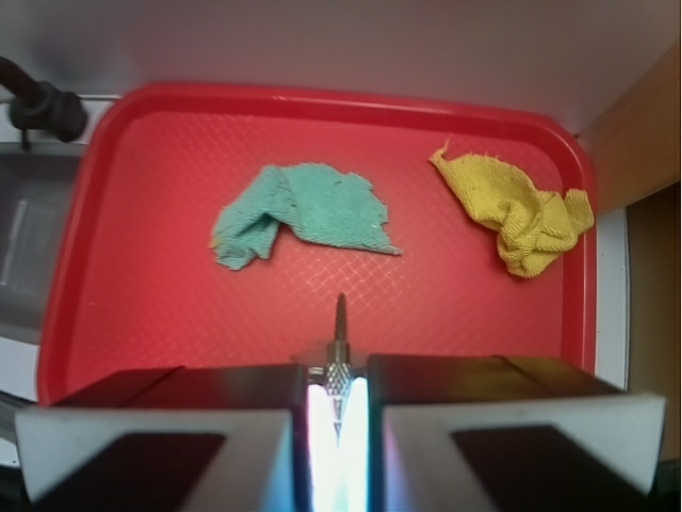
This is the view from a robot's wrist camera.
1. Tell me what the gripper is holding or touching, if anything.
A thin, pointed metal tool
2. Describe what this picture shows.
A gripper is positioned over a red tray with a crumpled teal cloth and a crumpled yellow cloth lying on it.
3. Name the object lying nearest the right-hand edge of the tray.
It is a crumpled yellow cloth.
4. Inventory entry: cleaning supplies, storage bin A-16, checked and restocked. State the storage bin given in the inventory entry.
The storage bin is A-16.
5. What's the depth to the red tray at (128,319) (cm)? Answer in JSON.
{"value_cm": 27}
